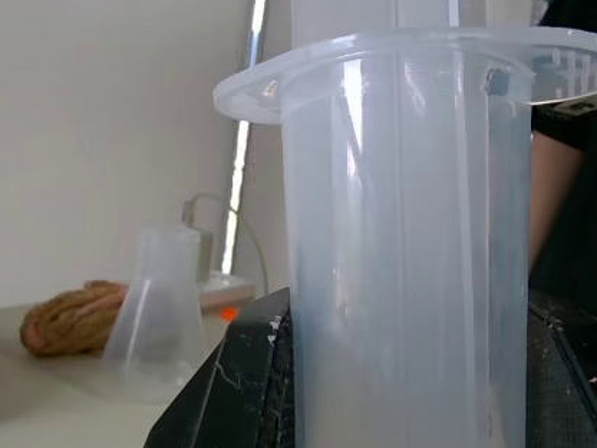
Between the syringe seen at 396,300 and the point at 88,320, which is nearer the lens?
The syringe seen at 396,300.
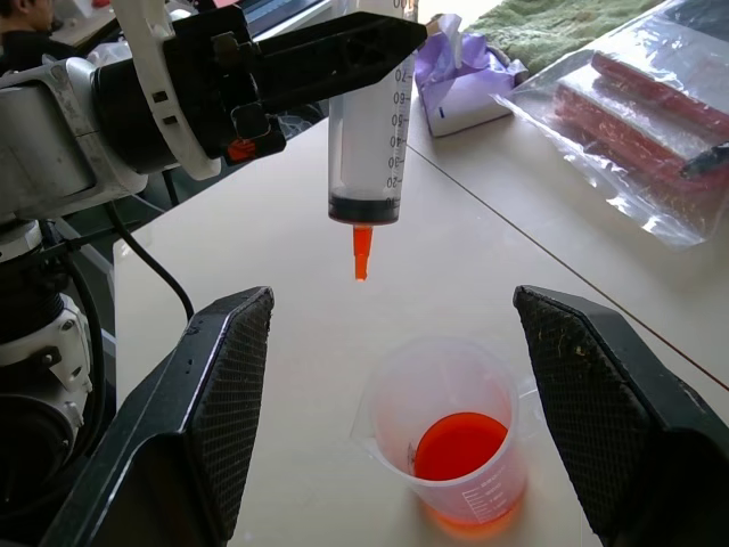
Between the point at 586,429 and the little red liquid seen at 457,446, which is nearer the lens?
The point at 586,429.
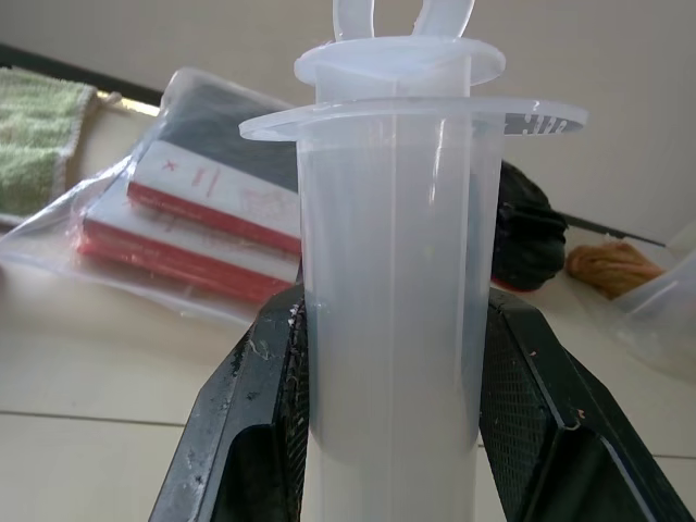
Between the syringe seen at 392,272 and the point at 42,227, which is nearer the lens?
The syringe seen at 392,272.
